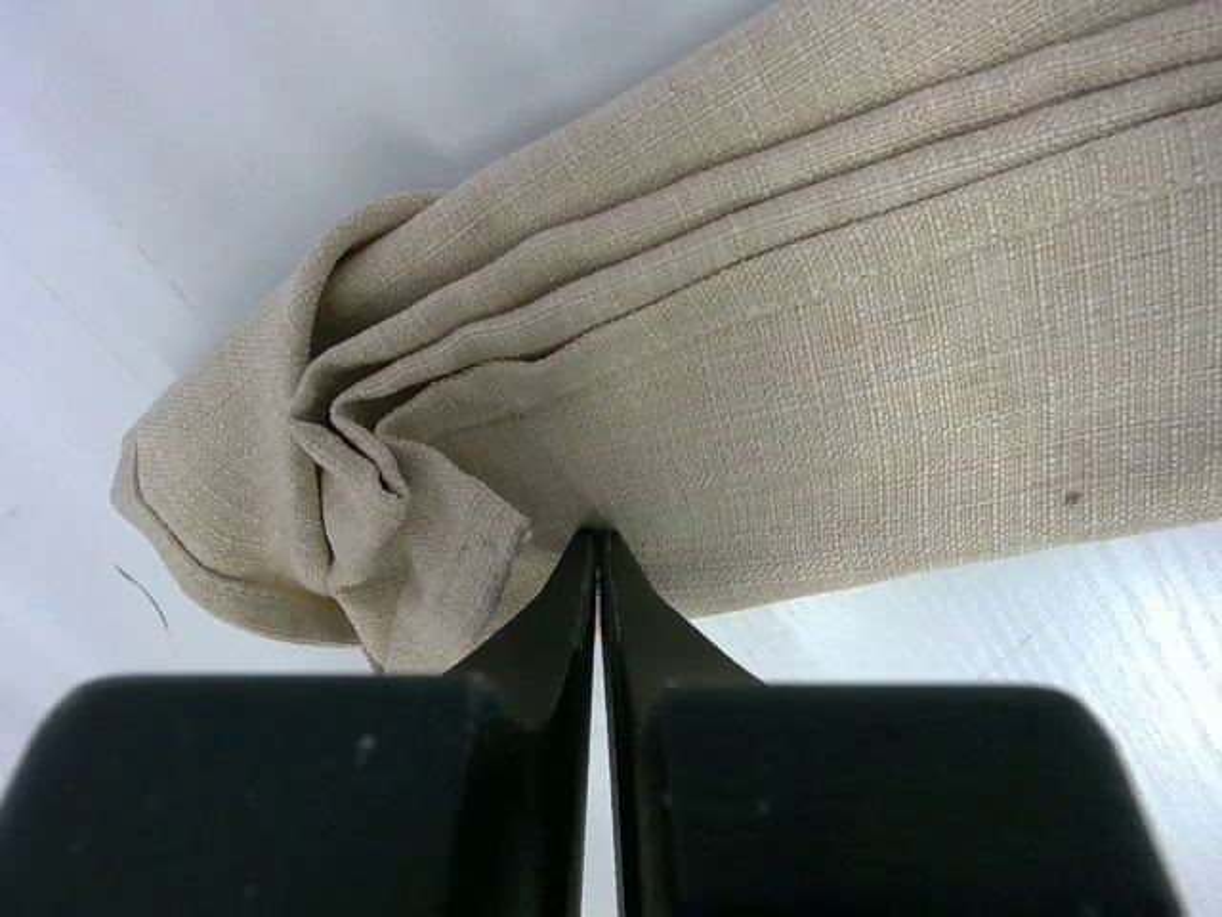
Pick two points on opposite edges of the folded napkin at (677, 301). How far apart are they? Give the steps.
Physical size ≈ 8.9 cm
Endpoints: (636, 89), (737, 608)
Size in the image = √((737 − 636)² + (608 − 89)²) = 529 px
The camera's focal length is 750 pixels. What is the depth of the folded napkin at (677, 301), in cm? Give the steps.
Depth = focal length × physical size ÷ size in the image = 750 × 8.9 ÷ 529 = 12.6 cm
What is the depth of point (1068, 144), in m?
0.10
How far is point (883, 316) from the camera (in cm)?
11.4
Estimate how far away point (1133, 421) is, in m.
0.12
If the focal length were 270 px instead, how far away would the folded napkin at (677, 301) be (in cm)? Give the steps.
Depth = focal length × physical size ÷ size in the image = 270 × 8.9 ÷ 529 = 4.5 cm
